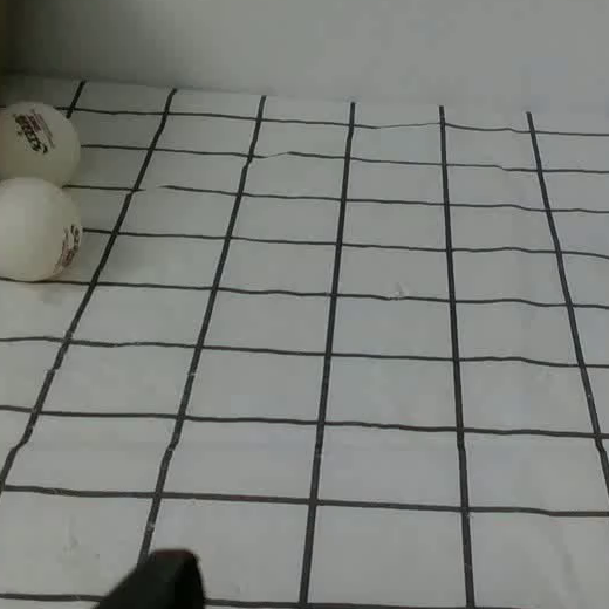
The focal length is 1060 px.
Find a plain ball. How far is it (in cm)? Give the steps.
Pixel: (24, 221)
Endpoints: (26, 177), (26, 280)
Size in the image = 280 - 177 = 103 px
Actual size ≈ 4.0 cm
Distance from the camera = focal length · actual size / size in the image = 1060 · 4.0 / 103 = 41.2 cm
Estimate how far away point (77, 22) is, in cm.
56.2
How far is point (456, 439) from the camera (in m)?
0.371
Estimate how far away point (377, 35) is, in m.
0.565
